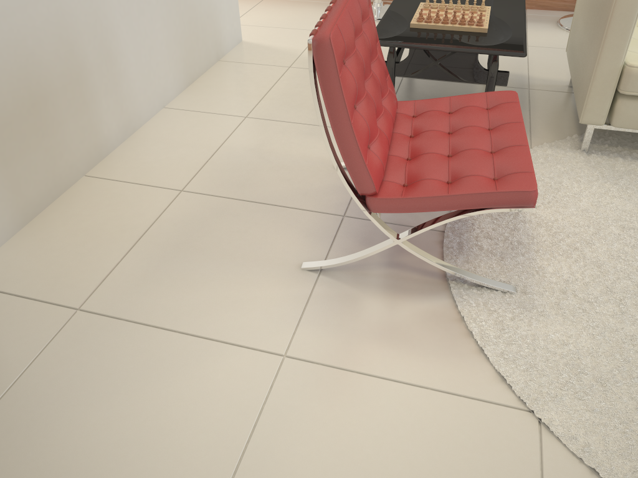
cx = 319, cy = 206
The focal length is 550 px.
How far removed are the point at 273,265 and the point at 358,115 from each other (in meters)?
0.62

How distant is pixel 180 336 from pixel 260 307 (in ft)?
0.85

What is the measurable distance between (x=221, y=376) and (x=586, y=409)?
97 cm

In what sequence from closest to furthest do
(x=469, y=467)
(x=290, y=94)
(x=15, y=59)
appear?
(x=469, y=467) → (x=15, y=59) → (x=290, y=94)

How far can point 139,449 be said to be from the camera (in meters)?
1.37

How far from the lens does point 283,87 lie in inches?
124

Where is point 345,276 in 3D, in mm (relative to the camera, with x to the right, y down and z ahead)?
(89, 235, 1862)

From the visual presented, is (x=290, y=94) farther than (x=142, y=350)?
Yes

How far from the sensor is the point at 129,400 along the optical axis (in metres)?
1.48

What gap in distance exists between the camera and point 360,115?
1.62 metres

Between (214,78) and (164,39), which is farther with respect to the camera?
(214,78)

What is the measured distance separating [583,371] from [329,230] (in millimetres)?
952

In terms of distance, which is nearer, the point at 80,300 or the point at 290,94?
the point at 80,300

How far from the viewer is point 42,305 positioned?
5.84 feet

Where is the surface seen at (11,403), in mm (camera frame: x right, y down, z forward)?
(-828, 531, 1485)

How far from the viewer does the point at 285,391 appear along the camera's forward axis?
150 cm

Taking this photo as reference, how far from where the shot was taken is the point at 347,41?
1530 millimetres

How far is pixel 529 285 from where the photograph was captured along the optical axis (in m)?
1.78

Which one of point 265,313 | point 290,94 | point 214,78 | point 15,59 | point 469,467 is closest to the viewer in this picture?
point 469,467

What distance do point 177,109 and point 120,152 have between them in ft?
1.57

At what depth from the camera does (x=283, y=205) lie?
2.20 m

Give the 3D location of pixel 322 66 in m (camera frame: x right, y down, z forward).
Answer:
(0.01, -0.37, 1.45)

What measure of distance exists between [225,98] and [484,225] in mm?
1636
